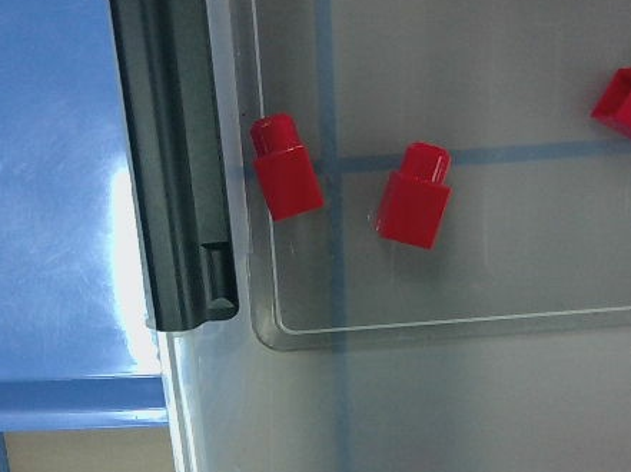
Can u tell how long the red block @ x=417, y=195 is
Use meters. Roughly is fine. 0.06m.
Tell me the distance from the viewpoint to the red block @ x=417, y=195. Use meters. Roughly is fine. 0.37m.
Width across the red block @ x=417, y=195, please. Use meters. Roughly is fine. 0.04m.
